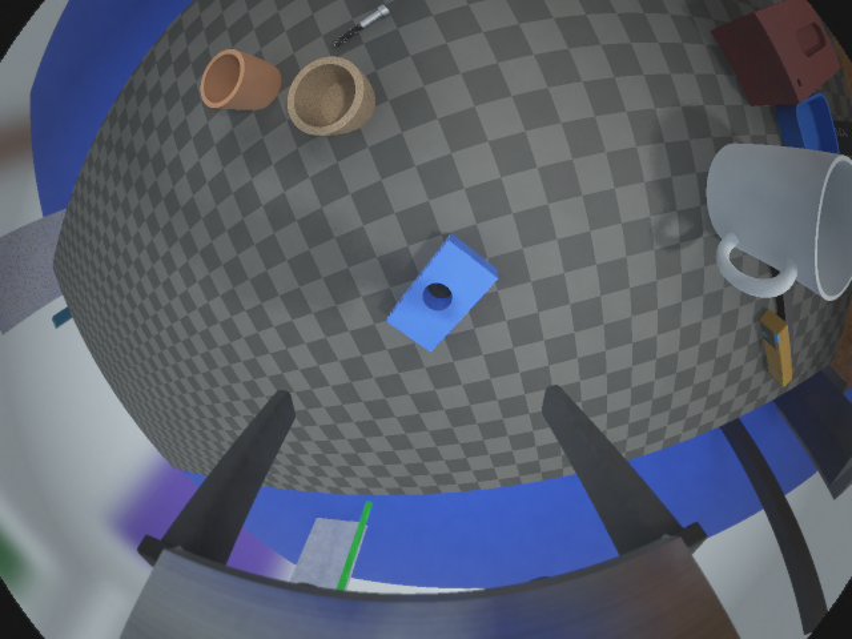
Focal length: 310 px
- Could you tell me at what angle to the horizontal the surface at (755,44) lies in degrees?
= 90
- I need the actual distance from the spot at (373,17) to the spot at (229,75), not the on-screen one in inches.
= 4
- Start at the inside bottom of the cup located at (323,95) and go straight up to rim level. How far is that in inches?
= 1
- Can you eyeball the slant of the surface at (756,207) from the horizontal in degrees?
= 90
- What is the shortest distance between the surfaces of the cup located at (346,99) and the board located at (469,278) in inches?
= 3
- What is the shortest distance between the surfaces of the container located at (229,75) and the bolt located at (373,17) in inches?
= 2
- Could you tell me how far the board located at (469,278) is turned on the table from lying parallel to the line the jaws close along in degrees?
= 54
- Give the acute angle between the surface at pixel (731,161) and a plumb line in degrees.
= 0
